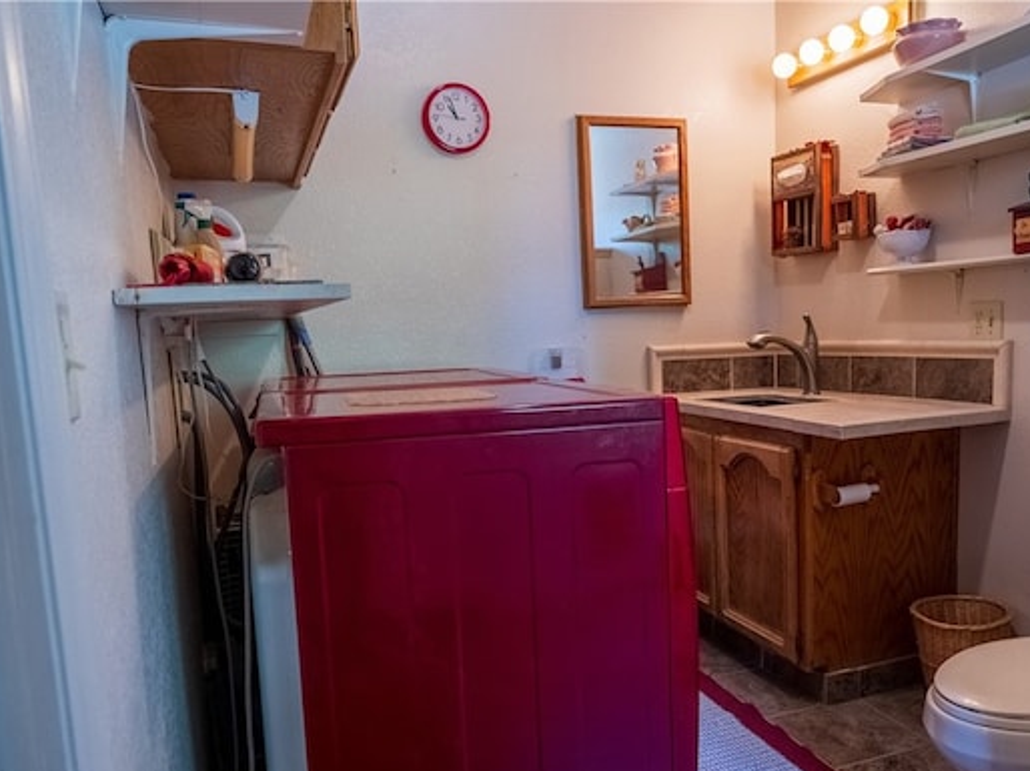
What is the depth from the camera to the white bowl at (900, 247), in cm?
252.1
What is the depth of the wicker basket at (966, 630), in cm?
231.2
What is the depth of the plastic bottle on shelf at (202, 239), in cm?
187.8
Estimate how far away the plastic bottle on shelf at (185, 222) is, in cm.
194.6
